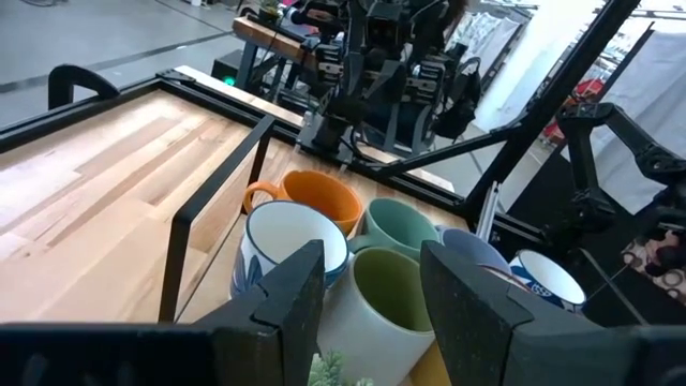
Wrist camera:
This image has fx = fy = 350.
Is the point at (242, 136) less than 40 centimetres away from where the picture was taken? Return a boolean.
False
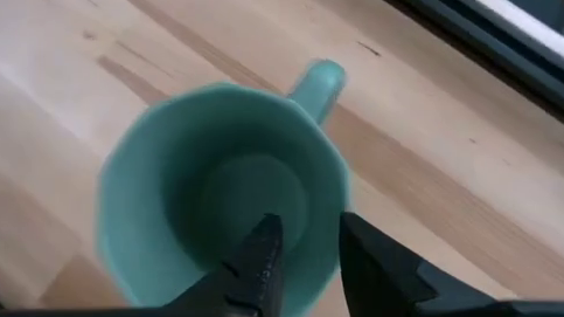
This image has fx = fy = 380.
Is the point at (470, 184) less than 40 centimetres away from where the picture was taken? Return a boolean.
True
